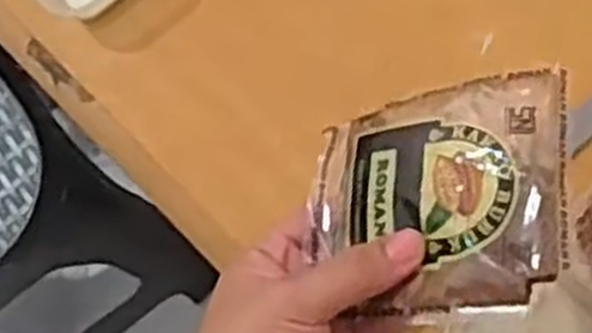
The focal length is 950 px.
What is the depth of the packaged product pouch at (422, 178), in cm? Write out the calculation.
Endpoints: (310, 195), (567, 195)
Real size ≈ 9.9 cm
Size in pixels = 567 - 310 = 257 px
Distance = focal length × real size / size in pixels = 950 × 9.9 / 257 = 36.6 cm
